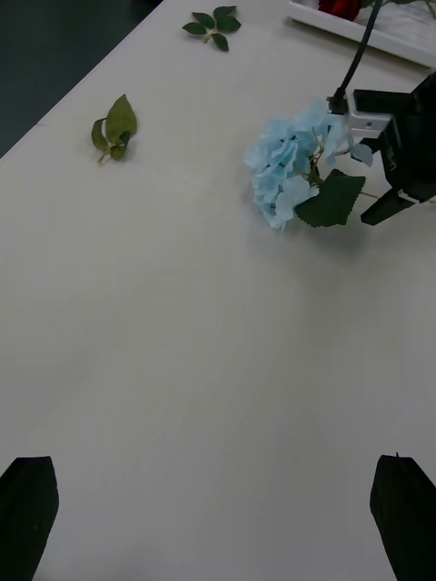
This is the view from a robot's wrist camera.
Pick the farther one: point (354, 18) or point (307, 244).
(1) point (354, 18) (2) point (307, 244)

1

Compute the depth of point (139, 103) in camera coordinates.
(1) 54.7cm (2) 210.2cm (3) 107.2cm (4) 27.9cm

1

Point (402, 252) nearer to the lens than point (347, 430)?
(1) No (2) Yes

1

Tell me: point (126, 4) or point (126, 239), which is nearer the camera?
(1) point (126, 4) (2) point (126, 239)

2

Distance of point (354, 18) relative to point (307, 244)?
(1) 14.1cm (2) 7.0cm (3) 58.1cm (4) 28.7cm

3

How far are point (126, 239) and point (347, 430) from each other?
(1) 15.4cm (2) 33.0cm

2

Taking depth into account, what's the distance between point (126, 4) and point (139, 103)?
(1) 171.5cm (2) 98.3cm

1

